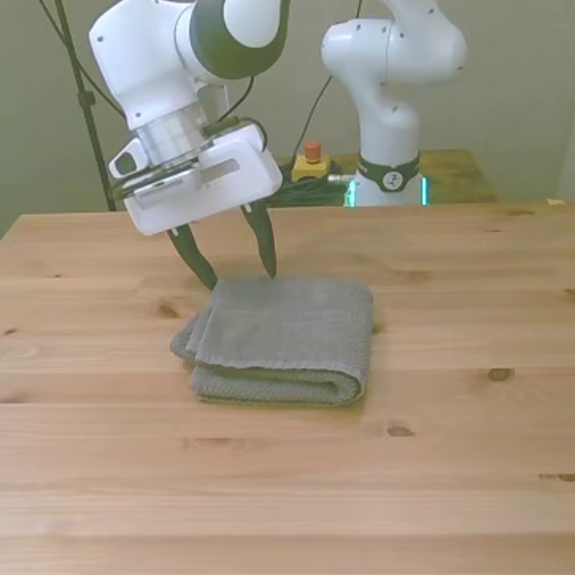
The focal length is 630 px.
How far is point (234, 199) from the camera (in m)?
0.723
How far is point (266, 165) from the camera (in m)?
0.700
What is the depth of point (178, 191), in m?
0.741
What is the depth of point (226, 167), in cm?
71.1
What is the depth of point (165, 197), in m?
0.751
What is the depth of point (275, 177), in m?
0.711
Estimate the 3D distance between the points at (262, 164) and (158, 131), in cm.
12.0
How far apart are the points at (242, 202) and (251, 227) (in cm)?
3.2
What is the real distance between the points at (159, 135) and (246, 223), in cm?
14.1
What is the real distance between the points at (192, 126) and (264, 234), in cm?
15.1
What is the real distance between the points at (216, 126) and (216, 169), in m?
0.048
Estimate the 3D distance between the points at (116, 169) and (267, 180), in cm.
18.4
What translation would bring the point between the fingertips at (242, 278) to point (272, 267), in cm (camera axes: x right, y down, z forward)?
3.9, -1.5, -2.6
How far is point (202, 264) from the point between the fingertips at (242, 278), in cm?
5.3
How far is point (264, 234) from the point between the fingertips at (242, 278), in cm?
7.4
